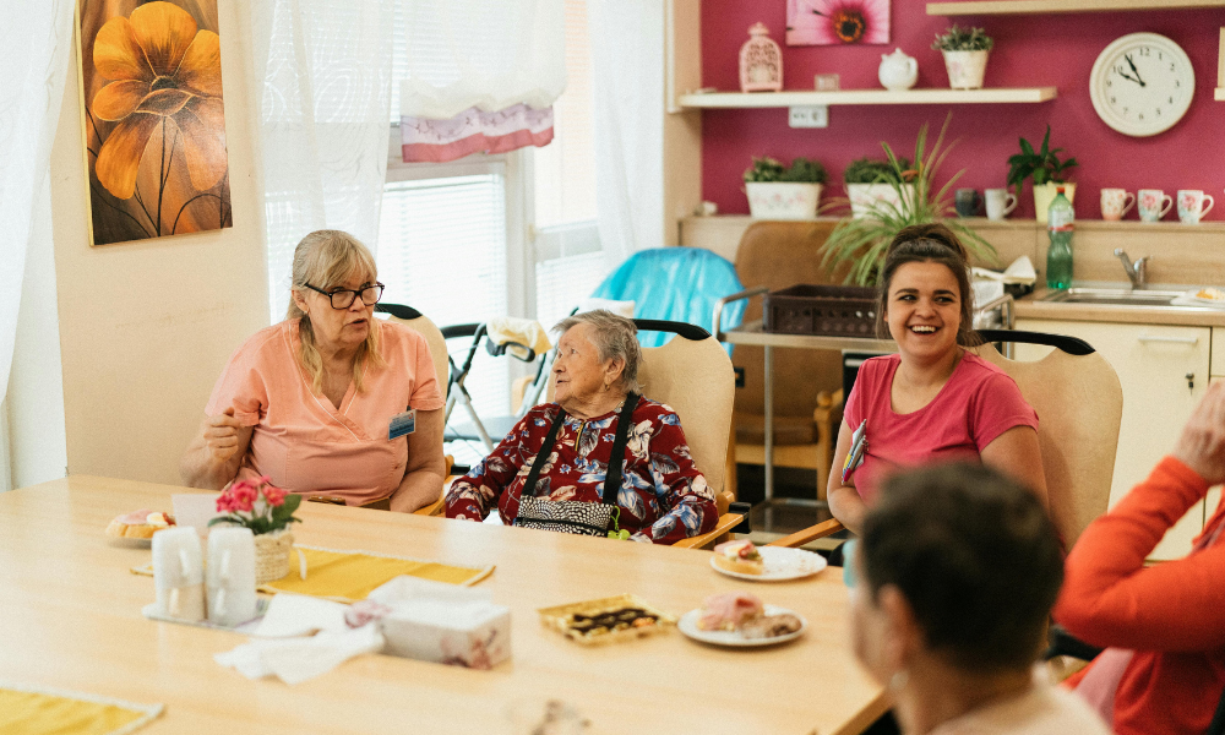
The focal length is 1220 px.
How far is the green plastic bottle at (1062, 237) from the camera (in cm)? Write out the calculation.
Endpoints: (1061, 186), (1059, 289)
Real span: about 38.2 cm
Span in the image = sqrt((1061 - 1059)^2 + (289 - 186)^2) = 103 px
Depth = focal length * real span / span in the image = 1220 * 38.2 / 103 = 452.5 cm
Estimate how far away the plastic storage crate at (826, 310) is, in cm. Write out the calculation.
Endpoints: (763, 307), (876, 312)
Real span: about 38.0 cm
Span in the image = sqrt((876 - 763)^2 + (312 - 307)^2) = 113 px
Depth = focal length * real span / span in the image = 1220 * 38.0 / 113 = 410.3 cm
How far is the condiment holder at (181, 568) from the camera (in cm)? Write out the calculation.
Endpoints: (175, 526), (179, 618)
Real span: about 13.8 cm
Span in the image = sqrt((179 - 175)^2 + (618 - 526)^2) = 92 px
Depth = focal length * real span / span in the image = 1220 * 13.8 / 92 = 183.0 cm
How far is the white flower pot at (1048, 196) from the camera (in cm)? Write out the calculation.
Endpoints: (1032, 188), (1075, 188)
Real span: about 16.5 cm
Span in the image = 1075 - 1032 = 43 px
Depth = focal length * real span / span in the image = 1220 * 16.5 / 43 = 468.1 cm
